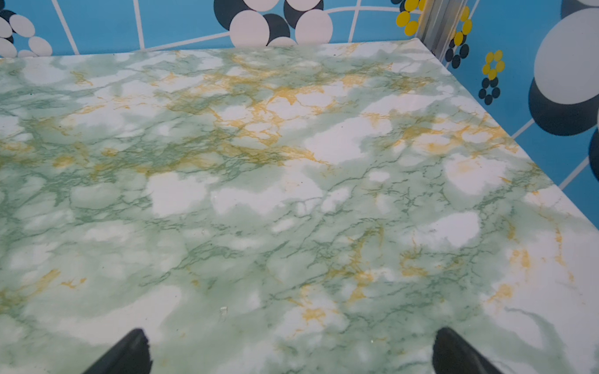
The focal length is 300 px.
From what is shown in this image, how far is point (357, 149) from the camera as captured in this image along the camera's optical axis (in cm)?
26.5

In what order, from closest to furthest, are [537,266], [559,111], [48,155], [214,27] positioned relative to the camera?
[537,266] < [48,155] < [559,111] < [214,27]

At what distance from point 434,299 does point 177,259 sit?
16.0 cm

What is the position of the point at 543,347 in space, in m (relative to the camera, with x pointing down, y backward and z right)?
(0.083, -0.175, 0.135)

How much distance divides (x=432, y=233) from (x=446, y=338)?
0.13 m

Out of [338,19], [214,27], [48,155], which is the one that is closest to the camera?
[48,155]

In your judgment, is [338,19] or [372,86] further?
[338,19]

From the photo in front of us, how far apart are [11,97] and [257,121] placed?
248mm

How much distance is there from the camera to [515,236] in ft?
0.72

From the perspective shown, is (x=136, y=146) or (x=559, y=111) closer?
(x=136, y=146)

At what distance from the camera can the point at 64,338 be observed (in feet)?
0.51

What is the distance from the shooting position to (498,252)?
0.691ft

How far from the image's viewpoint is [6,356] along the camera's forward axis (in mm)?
147

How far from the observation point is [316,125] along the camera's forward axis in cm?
28.2

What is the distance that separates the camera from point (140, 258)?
18.5cm

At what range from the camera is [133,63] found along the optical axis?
32.6cm

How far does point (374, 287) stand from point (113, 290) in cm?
15.7

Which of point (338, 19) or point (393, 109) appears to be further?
point (338, 19)

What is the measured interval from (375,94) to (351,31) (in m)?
0.16

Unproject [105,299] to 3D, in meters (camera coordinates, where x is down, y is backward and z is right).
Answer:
(0.061, -0.168, -0.113)

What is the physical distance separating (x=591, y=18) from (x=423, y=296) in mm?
285

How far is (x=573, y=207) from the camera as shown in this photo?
0.24 metres

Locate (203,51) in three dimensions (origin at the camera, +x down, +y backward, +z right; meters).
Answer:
(-0.159, -0.355, -0.119)
